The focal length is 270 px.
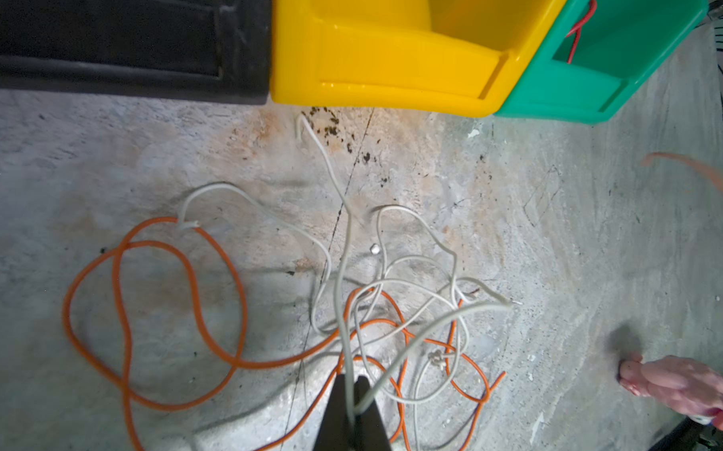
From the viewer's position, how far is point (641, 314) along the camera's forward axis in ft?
0.93

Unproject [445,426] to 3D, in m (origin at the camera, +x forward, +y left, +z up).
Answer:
(0.161, -0.050, -0.113)

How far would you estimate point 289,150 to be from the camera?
128mm

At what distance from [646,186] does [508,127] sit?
0.726 feet

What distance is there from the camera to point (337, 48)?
96mm

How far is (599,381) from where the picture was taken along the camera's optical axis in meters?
0.24

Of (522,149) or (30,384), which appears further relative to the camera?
(522,149)

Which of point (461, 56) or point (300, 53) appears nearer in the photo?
point (300, 53)

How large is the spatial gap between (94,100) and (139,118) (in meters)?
0.01

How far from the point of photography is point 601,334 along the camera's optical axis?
0.25 metres

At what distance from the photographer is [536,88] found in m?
0.15

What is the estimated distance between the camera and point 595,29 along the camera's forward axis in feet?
0.66

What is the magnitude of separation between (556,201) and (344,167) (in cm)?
18.7

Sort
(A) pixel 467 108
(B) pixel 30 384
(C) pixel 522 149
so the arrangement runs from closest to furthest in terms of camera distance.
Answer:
(B) pixel 30 384, (A) pixel 467 108, (C) pixel 522 149

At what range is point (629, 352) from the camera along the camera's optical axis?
0.884ft

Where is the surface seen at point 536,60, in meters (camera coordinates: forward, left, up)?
(0.134, -0.083, 0.073)

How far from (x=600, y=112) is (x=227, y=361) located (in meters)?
0.27
